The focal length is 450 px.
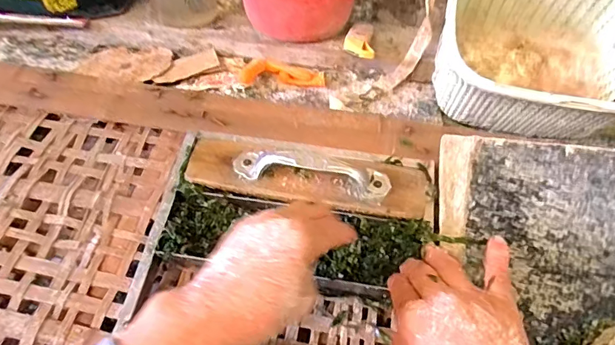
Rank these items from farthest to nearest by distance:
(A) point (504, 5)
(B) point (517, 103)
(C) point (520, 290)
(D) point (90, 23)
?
1. (D) point (90, 23)
2. (A) point (504, 5)
3. (B) point (517, 103)
4. (C) point (520, 290)

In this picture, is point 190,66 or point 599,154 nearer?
point 599,154

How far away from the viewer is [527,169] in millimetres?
413

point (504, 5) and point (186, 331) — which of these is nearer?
point (186, 331)

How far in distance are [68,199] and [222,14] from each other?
383 mm

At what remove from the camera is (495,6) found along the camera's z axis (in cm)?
56.6

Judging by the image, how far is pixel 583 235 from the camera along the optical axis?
37.8cm

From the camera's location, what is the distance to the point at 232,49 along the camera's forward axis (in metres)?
0.637

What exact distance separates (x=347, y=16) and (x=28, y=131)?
0.416 metres

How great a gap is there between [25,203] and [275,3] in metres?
0.367

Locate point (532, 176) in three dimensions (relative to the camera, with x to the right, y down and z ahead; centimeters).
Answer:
(20.5, 0.4, 40.8)

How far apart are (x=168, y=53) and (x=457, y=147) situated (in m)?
0.424

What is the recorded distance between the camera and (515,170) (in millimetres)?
412

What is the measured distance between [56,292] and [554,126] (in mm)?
538

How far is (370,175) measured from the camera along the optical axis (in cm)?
41.5

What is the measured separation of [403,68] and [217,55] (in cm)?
25.5

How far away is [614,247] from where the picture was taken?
371 mm

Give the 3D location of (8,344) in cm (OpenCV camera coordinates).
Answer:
(-23.8, 13.7, 35.7)

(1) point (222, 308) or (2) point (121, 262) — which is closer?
(1) point (222, 308)

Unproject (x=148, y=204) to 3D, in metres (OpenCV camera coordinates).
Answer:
(-0.153, 0.031, 0.432)

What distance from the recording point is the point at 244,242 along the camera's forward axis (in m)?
0.276

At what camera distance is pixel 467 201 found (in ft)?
1.292

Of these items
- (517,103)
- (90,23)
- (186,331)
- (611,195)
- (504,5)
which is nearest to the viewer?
(186,331)
